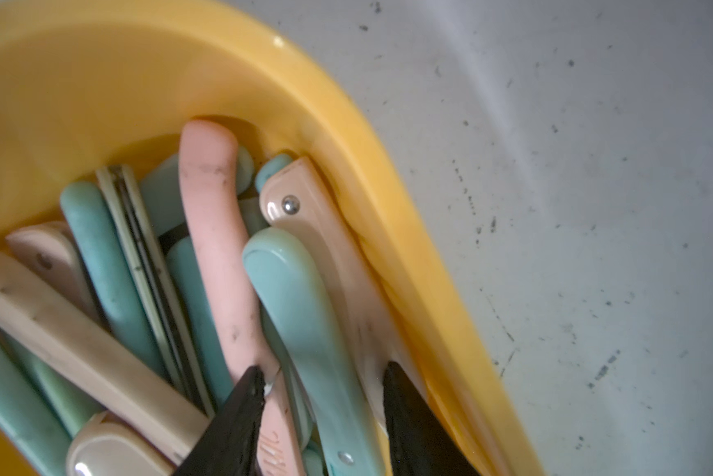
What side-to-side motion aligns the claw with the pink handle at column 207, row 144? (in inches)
1.3 in left.

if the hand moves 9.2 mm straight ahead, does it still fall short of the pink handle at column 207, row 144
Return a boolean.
True

